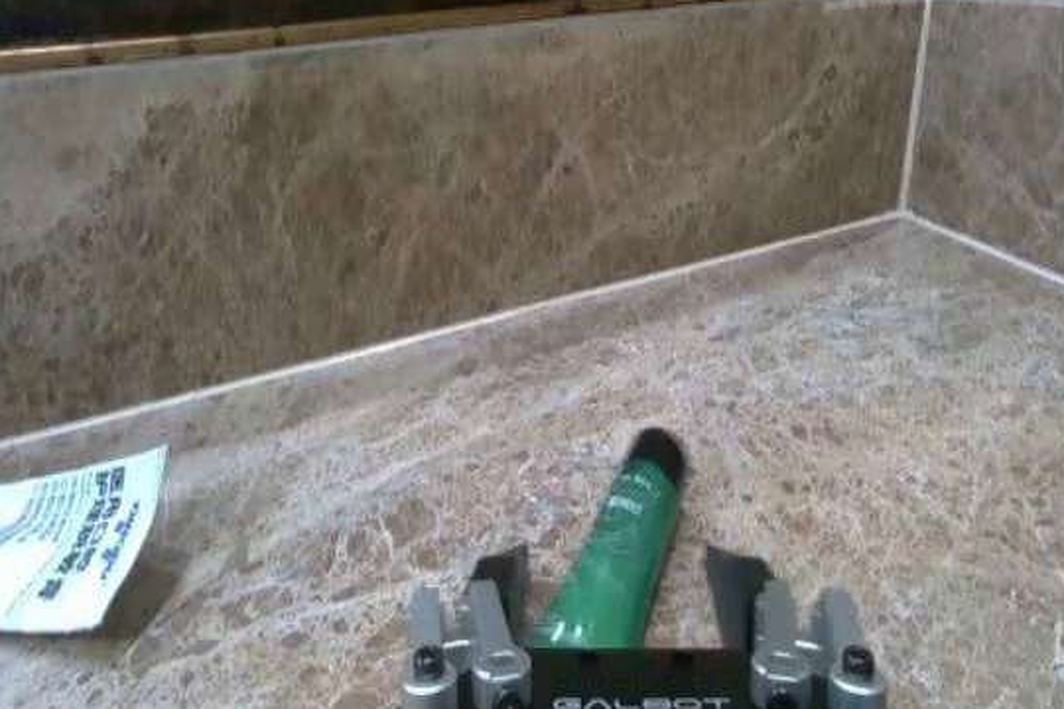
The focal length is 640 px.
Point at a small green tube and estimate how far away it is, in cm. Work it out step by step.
Pixel: (601, 607)
Edges: (591, 533), (660, 570)
Apparent span = √((660 - 591)² + (570 - 533)²) = 78 px
Real span ≈ 2.5 cm
Distance from the camera = focal length · real span / apparent span = 640 · 2.5 / 78 = 20.5 cm
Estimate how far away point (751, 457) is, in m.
0.273
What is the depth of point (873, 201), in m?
0.473
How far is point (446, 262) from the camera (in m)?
0.362
